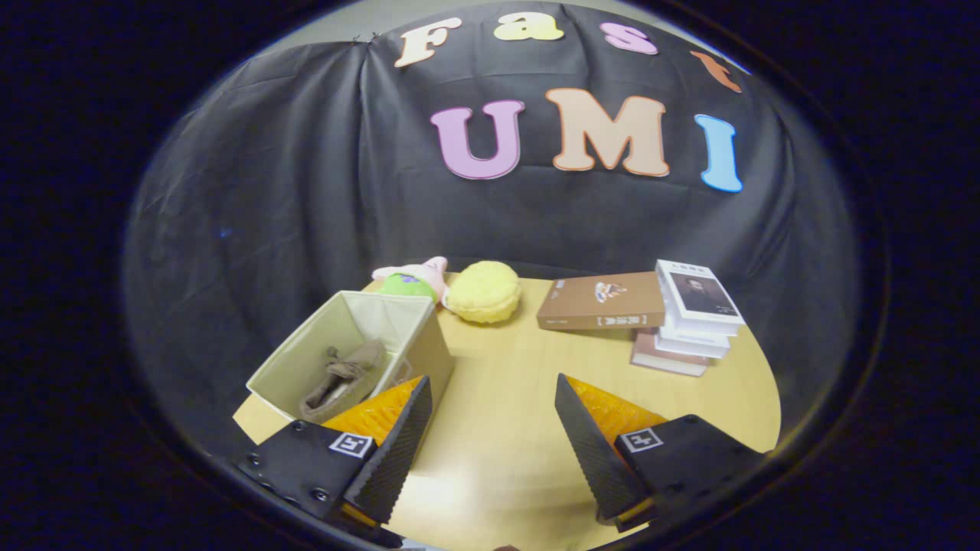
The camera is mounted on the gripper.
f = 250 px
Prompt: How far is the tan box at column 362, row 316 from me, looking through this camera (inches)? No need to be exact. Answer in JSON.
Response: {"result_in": 15}

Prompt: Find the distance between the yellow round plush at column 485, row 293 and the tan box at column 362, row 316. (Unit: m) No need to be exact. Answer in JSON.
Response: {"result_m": 0.23}

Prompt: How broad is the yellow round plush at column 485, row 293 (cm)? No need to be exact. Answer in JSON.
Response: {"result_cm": 14}

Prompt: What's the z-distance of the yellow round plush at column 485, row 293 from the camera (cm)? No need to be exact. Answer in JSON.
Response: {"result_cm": 48}

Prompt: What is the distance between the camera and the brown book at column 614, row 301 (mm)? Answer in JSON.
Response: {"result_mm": 440}

